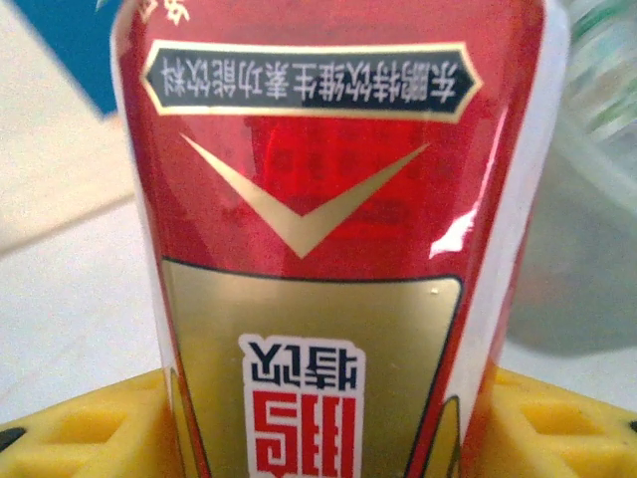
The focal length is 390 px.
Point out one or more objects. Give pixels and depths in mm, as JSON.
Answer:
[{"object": "red-labelled bottle", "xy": [328, 250], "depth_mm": 58}]

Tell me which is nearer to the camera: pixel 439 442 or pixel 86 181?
pixel 439 442

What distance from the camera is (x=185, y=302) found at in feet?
0.202

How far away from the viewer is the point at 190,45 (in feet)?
0.184

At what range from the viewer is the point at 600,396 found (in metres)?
0.384

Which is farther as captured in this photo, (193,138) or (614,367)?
(614,367)

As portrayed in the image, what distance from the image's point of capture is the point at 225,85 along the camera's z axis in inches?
2.22

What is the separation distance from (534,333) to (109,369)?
1.483 feet

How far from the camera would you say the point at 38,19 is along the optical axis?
1.038 ft

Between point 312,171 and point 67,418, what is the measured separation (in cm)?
6.0

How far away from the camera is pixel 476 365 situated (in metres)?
0.064

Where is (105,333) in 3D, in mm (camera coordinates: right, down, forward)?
(-245, 108, 444)

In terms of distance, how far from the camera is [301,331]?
5.9cm

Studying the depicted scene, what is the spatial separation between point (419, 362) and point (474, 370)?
0.037 ft

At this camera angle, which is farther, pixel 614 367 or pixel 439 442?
pixel 614 367

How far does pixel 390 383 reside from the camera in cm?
5.9

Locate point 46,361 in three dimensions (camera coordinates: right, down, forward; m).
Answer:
(-0.305, 0.138, 0.433)
